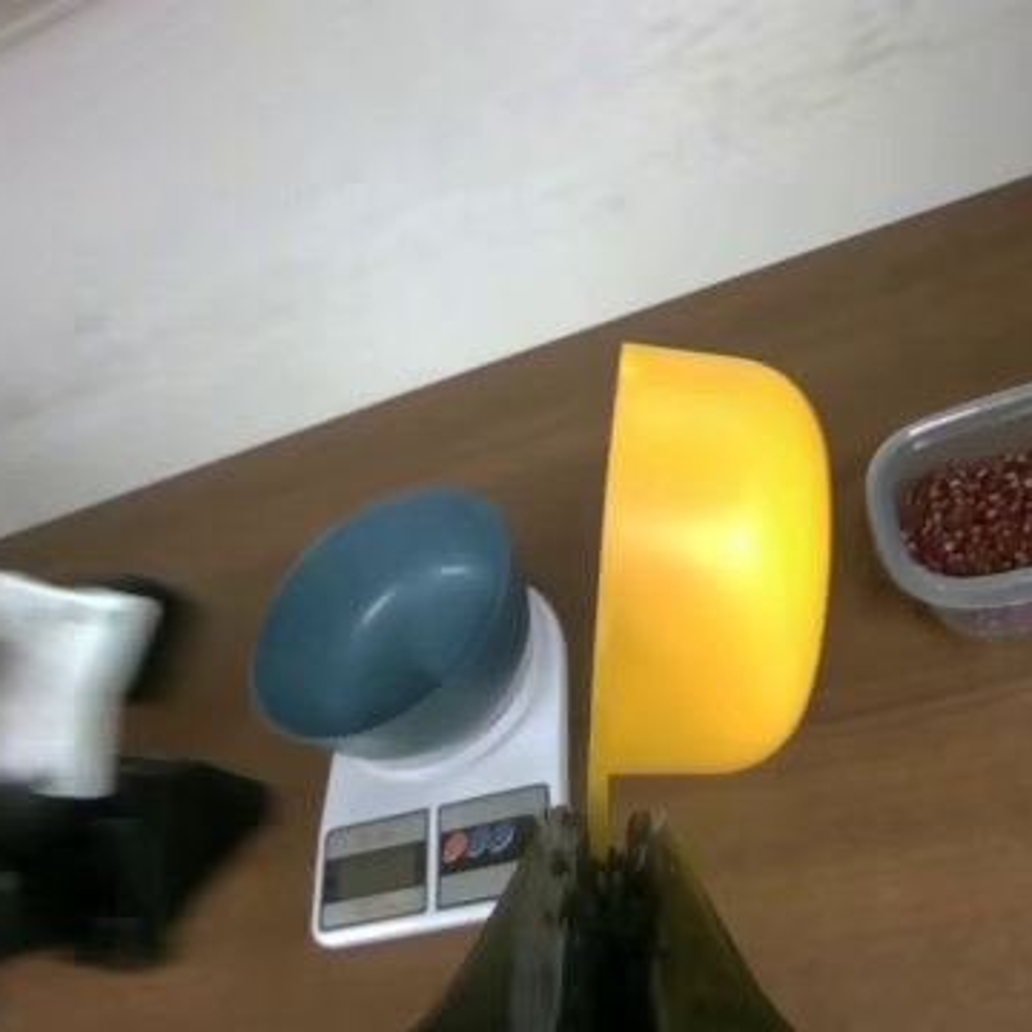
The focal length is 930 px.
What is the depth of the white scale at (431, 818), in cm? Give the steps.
Physical size ≈ 18.1 cm
Edge pixels: (314, 918), (566, 706)
Size in the image = √((566 − 314)² + (918 − 706)²) = 329 px
Depth = focal length × physical size ÷ size in the image = 930 × 18.1 ÷ 329 = 51.2 cm
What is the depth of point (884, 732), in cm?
47.3
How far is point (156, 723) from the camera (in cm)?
68.8
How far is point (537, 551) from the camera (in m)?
0.650
